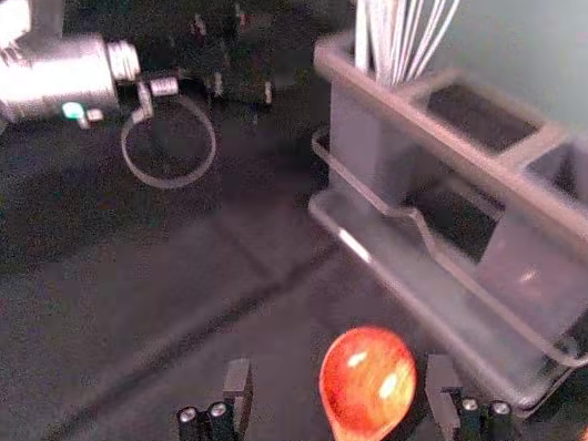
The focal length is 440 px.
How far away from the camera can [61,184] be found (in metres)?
0.435

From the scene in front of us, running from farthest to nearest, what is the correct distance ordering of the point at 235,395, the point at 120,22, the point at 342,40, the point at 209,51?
the point at 120,22 → the point at 209,51 → the point at 342,40 → the point at 235,395

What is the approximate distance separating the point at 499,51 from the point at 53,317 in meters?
0.825

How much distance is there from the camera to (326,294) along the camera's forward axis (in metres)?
0.351

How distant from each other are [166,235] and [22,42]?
0.179 metres

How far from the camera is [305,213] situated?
408 mm

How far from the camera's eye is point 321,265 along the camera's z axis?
0.370 m

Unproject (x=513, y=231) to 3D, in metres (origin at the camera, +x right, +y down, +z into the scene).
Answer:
(0.118, 0.006, 0.230)

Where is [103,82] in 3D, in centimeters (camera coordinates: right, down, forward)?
(-15.0, -10.9, 34.5)

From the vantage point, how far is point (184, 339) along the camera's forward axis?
0.329 metres

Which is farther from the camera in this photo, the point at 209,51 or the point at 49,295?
the point at 209,51

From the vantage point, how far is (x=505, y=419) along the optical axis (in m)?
0.124

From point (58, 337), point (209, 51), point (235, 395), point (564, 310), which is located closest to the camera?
point (235, 395)

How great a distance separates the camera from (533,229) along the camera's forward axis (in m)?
0.217

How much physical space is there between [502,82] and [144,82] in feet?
2.334

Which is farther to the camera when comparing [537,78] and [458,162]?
[537,78]

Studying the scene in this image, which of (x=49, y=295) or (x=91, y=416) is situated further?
(x=49, y=295)

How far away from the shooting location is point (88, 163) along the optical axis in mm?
453

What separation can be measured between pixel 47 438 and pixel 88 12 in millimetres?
659

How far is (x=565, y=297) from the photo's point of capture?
0.711ft

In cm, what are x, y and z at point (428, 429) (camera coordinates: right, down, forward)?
(8.6, 13.4, 27.7)

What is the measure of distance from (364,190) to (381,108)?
7.6 cm

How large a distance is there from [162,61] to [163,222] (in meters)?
0.140
